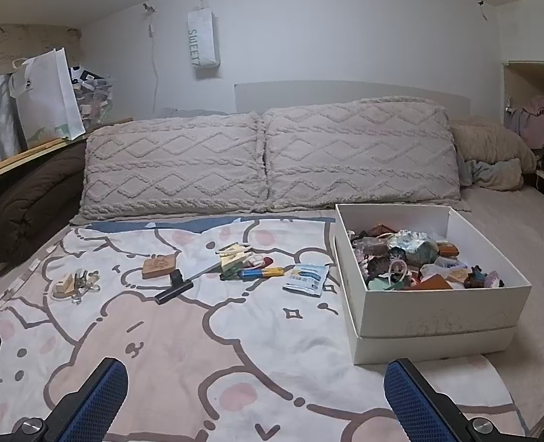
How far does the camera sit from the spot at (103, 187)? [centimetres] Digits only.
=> 93.7
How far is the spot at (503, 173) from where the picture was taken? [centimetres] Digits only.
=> 98.9
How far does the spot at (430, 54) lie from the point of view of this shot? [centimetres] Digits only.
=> 118.7
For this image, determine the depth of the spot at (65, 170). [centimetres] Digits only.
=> 88.0
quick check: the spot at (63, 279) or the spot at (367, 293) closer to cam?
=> spot at (367, 293)
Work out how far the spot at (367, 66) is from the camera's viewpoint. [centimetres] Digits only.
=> 126.1
